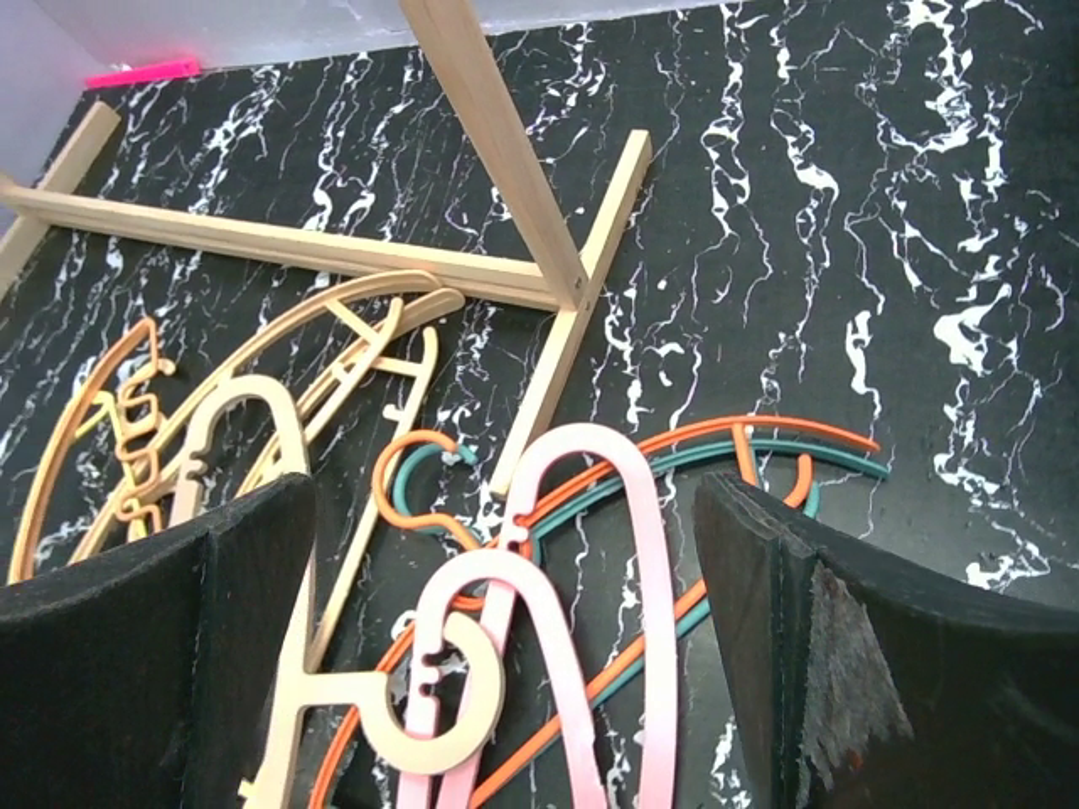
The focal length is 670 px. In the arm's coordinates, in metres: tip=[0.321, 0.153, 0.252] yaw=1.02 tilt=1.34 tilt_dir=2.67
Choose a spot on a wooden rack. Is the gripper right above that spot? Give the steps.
Wooden rack: at (560, 282)
Where the gripper would land: (653, 614)
Offset right in the picture ≈ -0.034 m
Offset up in the picture ≈ 0.188 m
Picture right, in the arm's axes = (cos(yaw), sin(yaw)) = (cos(1.02), sin(1.02)) = (0.523, 0.852)
Picture up, in the arm's axes = (-sin(yaw), cos(yaw)) = (-0.852, 0.523)
Move = offset right × picture right + offset up × picture up = -0.034 × (0.523, 0.852) + 0.188 × (-0.852, 0.523) = (-0.178, 0.069) m
New position = tip + move = (0.321, 0.153) + (-0.178, 0.069) = (0.143, 0.222) m
Length of the move = √((-0.178)² + 0.069²) = 0.191 m
Lined up (within 0.02 m)? 0.191 ≥ 0.02, so no
